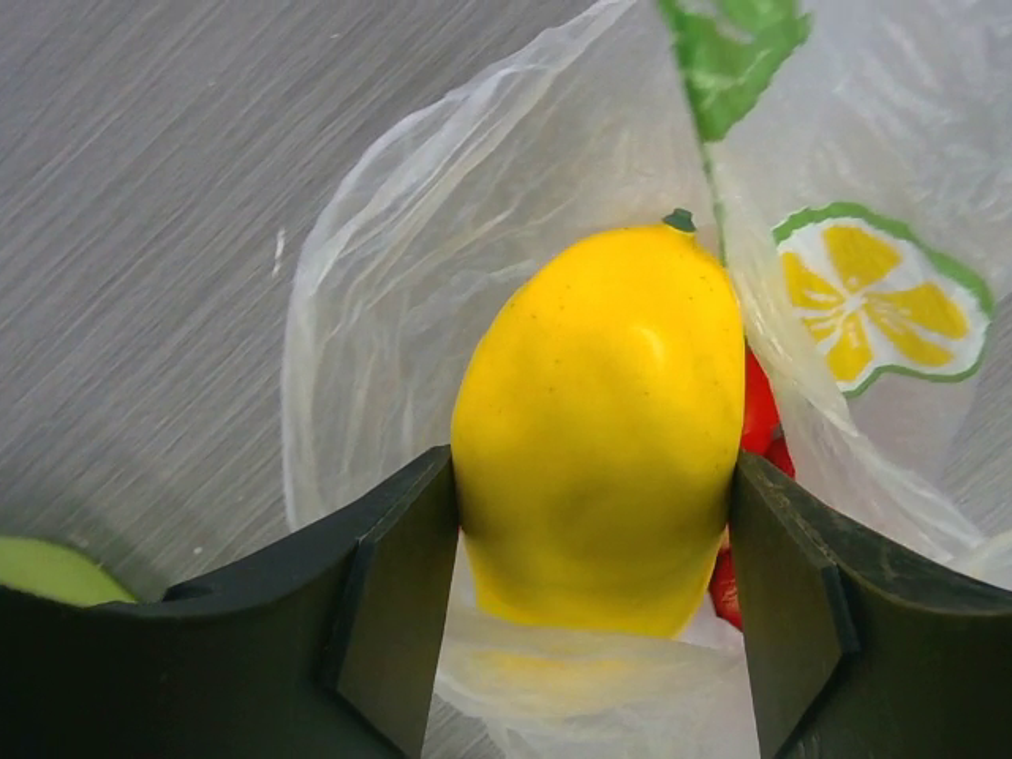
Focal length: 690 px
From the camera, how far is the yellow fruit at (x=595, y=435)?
12.2 centimetres.

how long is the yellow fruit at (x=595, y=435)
7.9 centimetres.

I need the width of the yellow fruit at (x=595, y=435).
5.5 centimetres.

